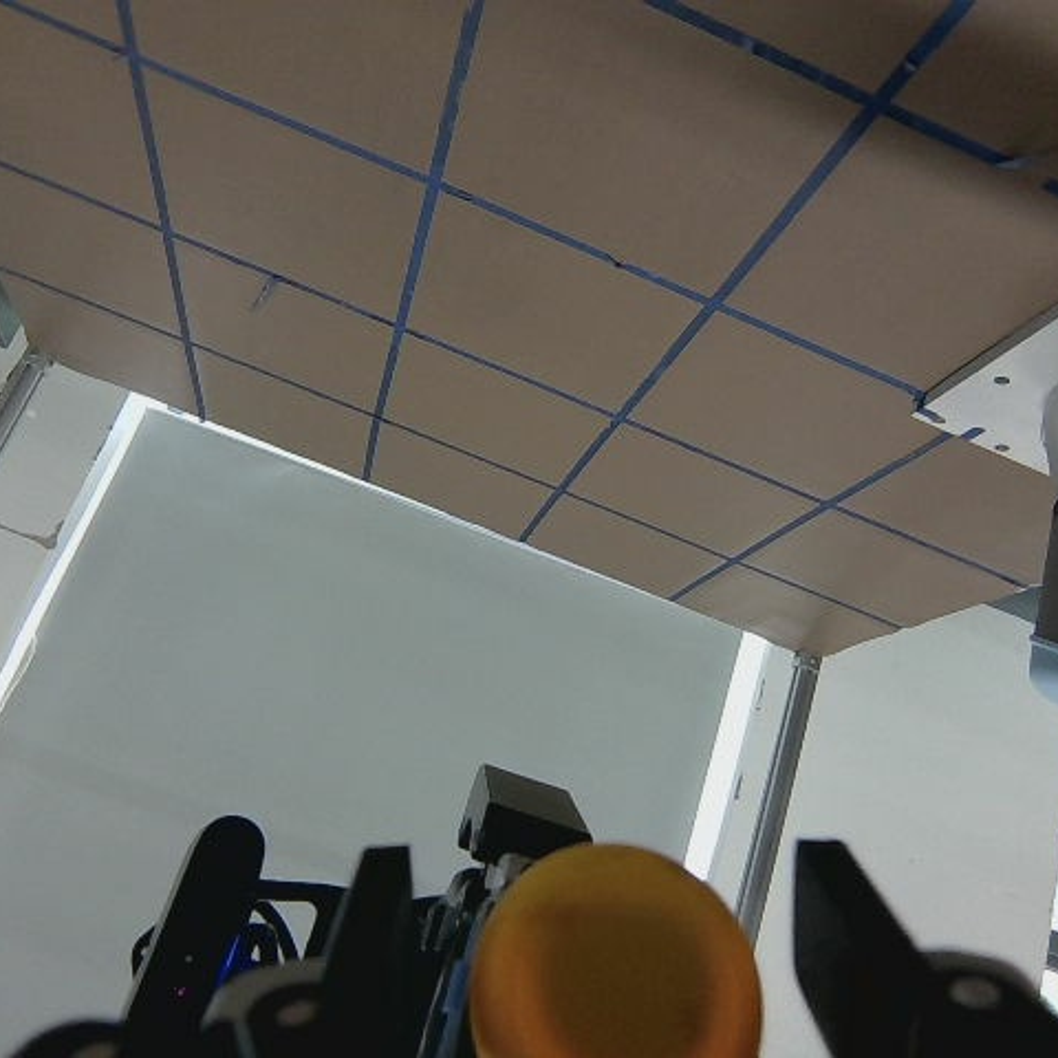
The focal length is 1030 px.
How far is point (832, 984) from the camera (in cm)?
11.6
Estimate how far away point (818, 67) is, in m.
0.583
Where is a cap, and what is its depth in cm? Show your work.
Position in the image: (622, 970)
Edge pixels: (477, 951), (752, 951)
Apparent size = 752 − 477 = 275 px
True size ≈ 3.8 cm
Distance from the camera = focal length × true size ÷ apparent size = 1030 × 3.8 ÷ 275 = 14.2 cm
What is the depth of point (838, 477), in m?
1.016
